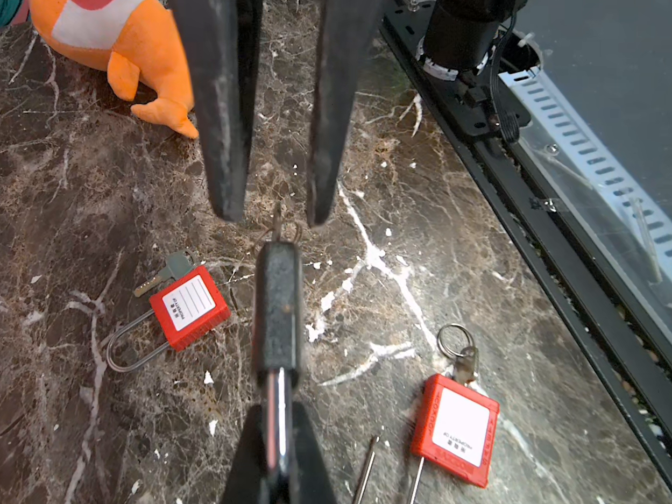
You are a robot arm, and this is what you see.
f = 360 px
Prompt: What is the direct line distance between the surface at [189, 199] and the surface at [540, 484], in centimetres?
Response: 30.9

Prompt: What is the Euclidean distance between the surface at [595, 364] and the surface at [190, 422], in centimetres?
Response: 27.6

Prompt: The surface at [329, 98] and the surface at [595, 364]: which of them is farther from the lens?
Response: surface at [595, 364]

